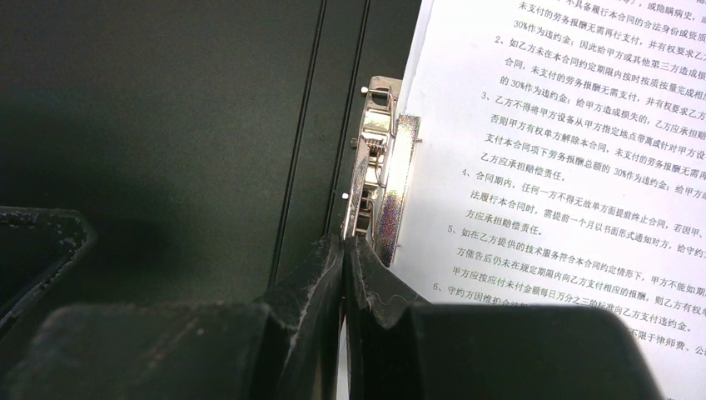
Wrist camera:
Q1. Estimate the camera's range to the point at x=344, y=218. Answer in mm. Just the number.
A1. 151

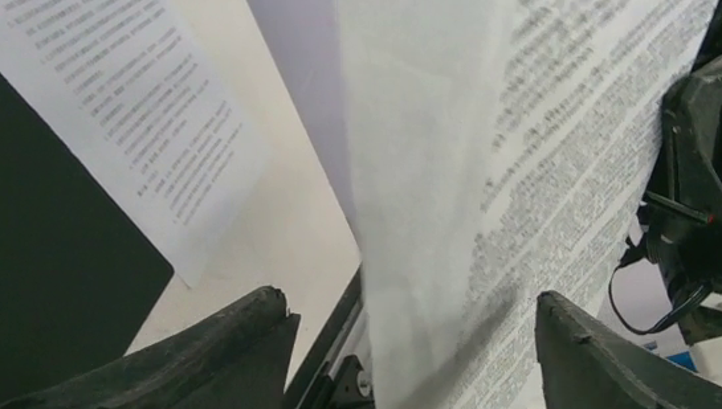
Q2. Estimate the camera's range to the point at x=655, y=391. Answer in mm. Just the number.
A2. 75

